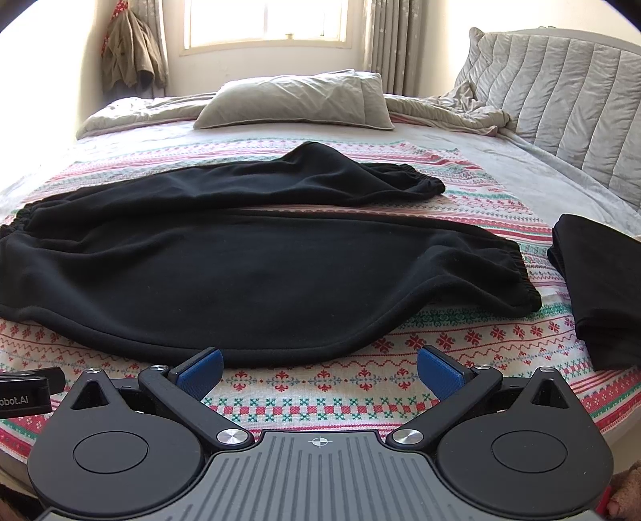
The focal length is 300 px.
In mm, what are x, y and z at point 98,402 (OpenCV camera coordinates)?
(-70, 39, 68)

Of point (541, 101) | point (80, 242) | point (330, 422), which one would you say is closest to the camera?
point (330, 422)

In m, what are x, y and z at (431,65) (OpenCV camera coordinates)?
(0.880, -1.744, 1.872)

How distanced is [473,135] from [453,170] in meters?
0.631

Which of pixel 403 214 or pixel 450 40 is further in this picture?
pixel 450 40

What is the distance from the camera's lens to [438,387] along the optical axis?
104 millimetres

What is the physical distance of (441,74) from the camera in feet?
5.803

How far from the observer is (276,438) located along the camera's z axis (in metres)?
0.057

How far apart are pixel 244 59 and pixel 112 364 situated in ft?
8.519

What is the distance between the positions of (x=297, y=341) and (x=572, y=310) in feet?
0.919

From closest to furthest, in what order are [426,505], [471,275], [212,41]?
1. [426,505]
2. [471,275]
3. [212,41]

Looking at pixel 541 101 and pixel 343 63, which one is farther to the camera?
pixel 343 63

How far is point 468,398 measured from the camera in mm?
70

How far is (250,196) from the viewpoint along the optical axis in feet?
1.186

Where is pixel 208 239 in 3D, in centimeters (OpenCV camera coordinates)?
(-12.4, -4.3, 30.4)

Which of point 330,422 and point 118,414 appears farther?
point 330,422

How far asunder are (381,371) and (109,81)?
263.6cm

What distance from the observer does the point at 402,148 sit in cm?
65.7

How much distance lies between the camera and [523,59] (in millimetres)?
850

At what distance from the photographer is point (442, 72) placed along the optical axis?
1.744 meters

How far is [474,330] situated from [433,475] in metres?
0.222

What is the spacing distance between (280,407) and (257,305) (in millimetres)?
90

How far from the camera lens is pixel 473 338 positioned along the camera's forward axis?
0.230 m
